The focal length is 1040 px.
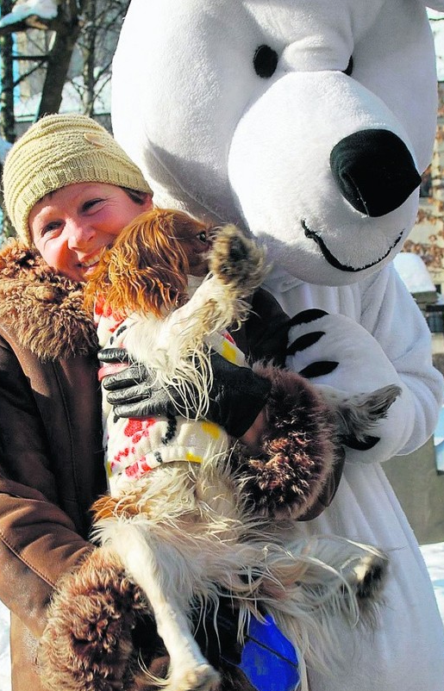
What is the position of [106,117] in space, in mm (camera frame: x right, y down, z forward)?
(-2050, -4044, 18520)

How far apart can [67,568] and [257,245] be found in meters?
0.55

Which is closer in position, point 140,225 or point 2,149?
point 140,225

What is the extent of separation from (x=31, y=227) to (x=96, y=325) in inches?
9.7

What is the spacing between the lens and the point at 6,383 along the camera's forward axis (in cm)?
162

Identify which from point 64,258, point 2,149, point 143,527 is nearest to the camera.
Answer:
point 143,527

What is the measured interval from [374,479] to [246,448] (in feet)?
1.44

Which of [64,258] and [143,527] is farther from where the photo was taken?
[64,258]

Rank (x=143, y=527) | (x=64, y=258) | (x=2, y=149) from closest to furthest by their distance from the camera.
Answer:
(x=143, y=527) < (x=64, y=258) < (x=2, y=149)

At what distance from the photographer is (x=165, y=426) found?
1472mm

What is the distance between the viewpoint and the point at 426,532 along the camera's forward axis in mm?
6912

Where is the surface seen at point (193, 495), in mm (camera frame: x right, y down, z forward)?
(-40, 210, 1444)

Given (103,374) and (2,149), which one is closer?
(103,374)

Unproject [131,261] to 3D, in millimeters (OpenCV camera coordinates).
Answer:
(-131, -121, 1506)

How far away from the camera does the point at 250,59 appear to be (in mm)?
1789

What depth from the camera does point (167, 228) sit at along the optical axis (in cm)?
153

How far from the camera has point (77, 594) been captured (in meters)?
1.33

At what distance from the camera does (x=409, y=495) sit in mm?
6902

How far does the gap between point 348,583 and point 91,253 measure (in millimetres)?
661

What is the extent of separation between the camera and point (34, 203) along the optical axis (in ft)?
5.68

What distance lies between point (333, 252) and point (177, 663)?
2.26ft

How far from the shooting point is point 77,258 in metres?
1.69

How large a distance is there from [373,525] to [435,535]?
531cm
